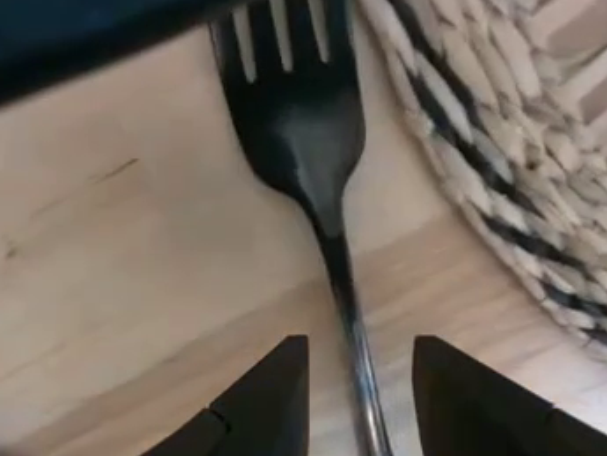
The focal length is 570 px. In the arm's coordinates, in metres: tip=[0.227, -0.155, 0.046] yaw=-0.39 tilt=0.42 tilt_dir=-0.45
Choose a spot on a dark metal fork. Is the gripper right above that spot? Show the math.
Dark metal fork: at (296, 111)
Spot straight below the gripper: (308, 308)
Error right in the image ~ -0.003 m
Error up in the image ~ 0.045 m
Image right, in the arm's axes = (cos(yaw), sin(yaw)) = (cos(-0.39), sin(-0.39)) = (0.925, -0.380)
Image up, in the arm's axes = (-sin(yaw), cos(yaw)) = (0.380, 0.925)
Move = error right * image right + error up * image up = -0.003 * (0.925, -0.380) + 0.045 * (0.380, 0.925) = (0.014, 0.043) m
Target = tip + move = (0.227, -0.155) + (0.014, 0.043) = (0.241, -0.112) m
Length of the move = sqrt(0.014**2 + 0.043**2) = 0.045 m
Lined up (within 0.02 m)? 0.045 >= 0.02, so no
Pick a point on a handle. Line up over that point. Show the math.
Handle: at (361, 405)
Spot straight below the gripper: (308, 308)
Error right in the image ~ 0.011 m
Error up in the image ~ -0.028 m
Image right, in the arm's axes = (cos(yaw), sin(yaw)) = (cos(-0.39), sin(-0.39)) = (0.925, -0.380)
Image up, in the arm's axes = (-sin(yaw), cos(yaw)) = (0.380, 0.925)
Move = error right * image right + error up * image up = 0.011 * (0.925, -0.380) + (-0.028) * (0.380, 0.925) = (0.000, -0.030) m
Target = tip + move = (0.227, -0.155) + (0.000, -0.030) = (0.227, -0.185) m
Length of the move = sqrt(0.000**2 + (-0.030)**2) = 0.030 m
Already lined up (within 0.02 m)? 0.030 >= 0.02, so no
